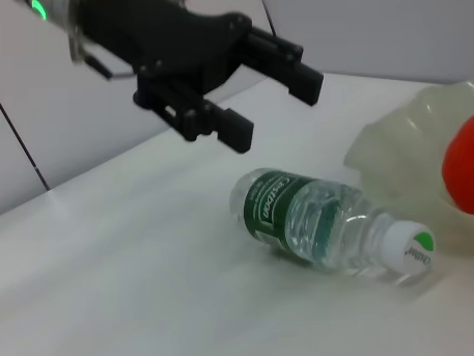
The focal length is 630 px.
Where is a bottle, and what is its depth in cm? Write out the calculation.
Position in the image: (323, 221)
Edge pixels: (315, 264), (350, 187)
Size in pixels = √((350 - 315)² + (264 - 187)²) = 85 px
Physical size ≈ 6.0 cm
Depth = focal length · physical size / size in pixels = 630 · 6.0 / 85 = 44.5 cm
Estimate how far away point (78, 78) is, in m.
0.88
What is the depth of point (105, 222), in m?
0.71
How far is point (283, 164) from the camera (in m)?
0.66
